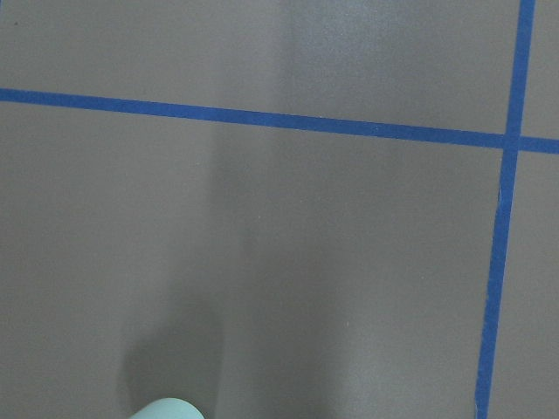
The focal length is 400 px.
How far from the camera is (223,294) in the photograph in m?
0.298

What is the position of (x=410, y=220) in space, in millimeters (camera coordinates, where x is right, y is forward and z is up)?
(93, 286, -9)

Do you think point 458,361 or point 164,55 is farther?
point 164,55

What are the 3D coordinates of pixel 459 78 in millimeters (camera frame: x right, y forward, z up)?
(127, 284, 91)

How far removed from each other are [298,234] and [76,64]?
0.216 meters

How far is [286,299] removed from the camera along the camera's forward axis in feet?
0.963

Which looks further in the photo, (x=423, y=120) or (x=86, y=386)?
(x=86, y=386)

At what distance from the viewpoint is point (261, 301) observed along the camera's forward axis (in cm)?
29.5

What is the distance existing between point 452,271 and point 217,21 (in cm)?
25.0

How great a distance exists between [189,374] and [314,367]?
9.4 cm

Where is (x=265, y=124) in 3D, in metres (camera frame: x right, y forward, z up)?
(-0.010, 0.297, 0.062)

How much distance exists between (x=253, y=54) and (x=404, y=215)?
0.161m

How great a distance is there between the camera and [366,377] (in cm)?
28.7

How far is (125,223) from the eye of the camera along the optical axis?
30.6 centimetres

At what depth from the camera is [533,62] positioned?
27.9cm

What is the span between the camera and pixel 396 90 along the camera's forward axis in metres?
0.288

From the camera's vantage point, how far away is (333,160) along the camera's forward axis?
0.292 metres

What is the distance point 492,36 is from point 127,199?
0.949ft

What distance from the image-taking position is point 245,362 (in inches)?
11.63

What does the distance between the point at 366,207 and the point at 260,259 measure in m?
0.086

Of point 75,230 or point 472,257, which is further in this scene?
point 75,230
